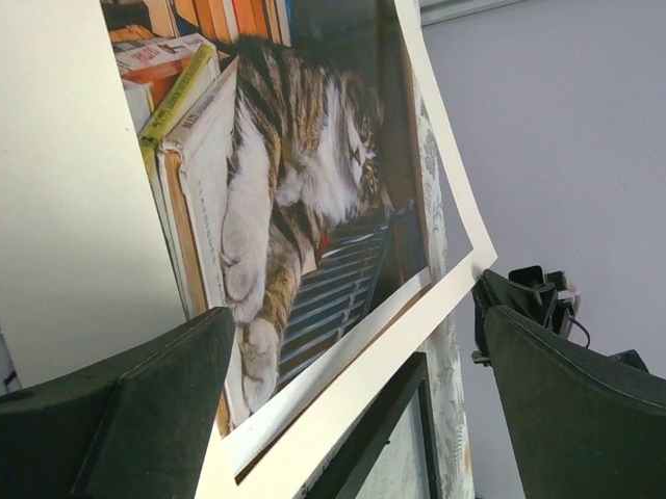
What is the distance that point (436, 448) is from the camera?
15.82 inches

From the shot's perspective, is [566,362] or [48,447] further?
[566,362]

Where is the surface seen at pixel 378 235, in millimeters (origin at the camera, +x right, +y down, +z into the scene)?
(33, -10, 322)

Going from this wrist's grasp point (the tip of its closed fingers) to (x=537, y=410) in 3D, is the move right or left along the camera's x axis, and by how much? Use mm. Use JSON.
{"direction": "right", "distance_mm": 39}

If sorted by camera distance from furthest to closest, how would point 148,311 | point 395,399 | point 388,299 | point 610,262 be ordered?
point 610,262 → point 388,299 → point 395,399 → point 148,311

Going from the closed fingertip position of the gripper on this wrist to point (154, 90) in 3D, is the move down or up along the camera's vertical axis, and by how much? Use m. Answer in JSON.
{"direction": "up", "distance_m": 0.070}

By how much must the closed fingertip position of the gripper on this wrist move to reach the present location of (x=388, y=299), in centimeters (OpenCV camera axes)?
(3.3, 1.7, 18.5)

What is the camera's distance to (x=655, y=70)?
485 millimetres

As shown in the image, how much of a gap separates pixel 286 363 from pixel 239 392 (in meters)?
0.034

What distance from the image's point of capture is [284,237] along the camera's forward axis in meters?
0.208

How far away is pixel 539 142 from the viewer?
0.549 meters

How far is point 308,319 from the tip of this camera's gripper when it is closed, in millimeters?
78

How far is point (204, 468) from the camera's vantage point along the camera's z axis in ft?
0.493

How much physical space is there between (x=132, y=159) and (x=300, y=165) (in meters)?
0.102

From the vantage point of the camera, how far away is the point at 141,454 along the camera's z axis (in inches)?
3.58

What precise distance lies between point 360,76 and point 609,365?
27.0cm

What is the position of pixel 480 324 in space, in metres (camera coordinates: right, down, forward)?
(0.137, 0.070, 0.405)

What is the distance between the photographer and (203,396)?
0.404ft

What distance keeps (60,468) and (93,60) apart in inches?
4.01

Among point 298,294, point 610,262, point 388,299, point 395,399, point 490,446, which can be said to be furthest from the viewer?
point 490,446

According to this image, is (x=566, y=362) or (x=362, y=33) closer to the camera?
(x=566, y=362)

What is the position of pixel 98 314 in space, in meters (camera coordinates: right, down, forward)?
(-0.060, 0.017, 0.120)

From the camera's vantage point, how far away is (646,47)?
484 mm

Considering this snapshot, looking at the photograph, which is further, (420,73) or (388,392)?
(420,73)

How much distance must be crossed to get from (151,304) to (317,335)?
11.0cm

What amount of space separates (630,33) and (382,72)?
0.345 meters

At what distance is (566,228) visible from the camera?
55.6 cm
